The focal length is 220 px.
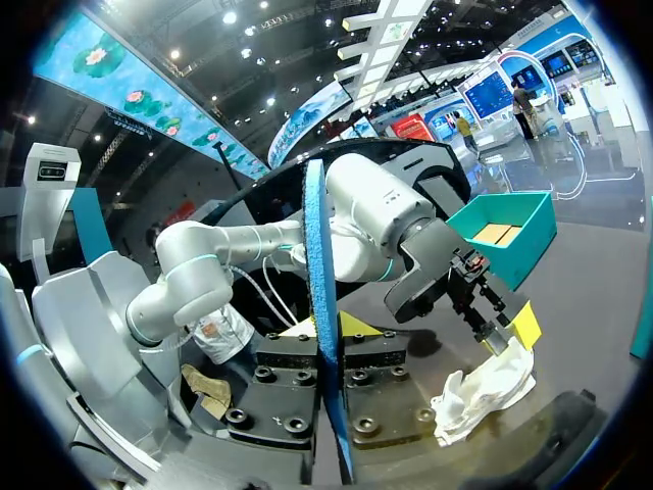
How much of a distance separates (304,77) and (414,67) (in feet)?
14.683

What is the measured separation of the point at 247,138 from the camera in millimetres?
6597

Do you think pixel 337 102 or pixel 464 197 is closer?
pixel 464 197

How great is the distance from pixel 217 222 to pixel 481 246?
2.902 m

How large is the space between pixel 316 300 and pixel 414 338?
55.0cm

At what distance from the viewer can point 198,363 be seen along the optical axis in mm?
1665

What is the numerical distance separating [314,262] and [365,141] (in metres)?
2.815

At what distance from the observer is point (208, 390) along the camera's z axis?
1311 millimetres

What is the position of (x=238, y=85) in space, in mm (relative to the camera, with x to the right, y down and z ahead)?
(-2560, -4140, 4497)

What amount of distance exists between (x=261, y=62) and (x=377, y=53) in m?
3.893

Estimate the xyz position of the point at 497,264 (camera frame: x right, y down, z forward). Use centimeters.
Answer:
(42.1, 7.4, 42.8)

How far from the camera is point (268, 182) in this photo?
265.5 centimetres

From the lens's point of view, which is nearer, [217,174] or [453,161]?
[453,161]

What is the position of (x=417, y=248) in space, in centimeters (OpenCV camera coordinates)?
(9.6, 1.4, 22.6)

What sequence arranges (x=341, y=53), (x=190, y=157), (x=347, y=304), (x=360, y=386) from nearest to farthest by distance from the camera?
(x=360, y=386)
(x=347, y=304)
(x=341, y=53)
(x=190, y=157)

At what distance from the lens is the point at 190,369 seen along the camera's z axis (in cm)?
144.8

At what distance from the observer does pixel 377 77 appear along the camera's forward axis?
243.92 inches

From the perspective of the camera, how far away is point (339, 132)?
6.668 m

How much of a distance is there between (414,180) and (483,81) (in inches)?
229.44

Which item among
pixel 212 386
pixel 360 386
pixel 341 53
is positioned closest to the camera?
pixel 360 386

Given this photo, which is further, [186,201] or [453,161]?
[186,201]

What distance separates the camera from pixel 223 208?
264.8 centimetres

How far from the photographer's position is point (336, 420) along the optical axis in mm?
81
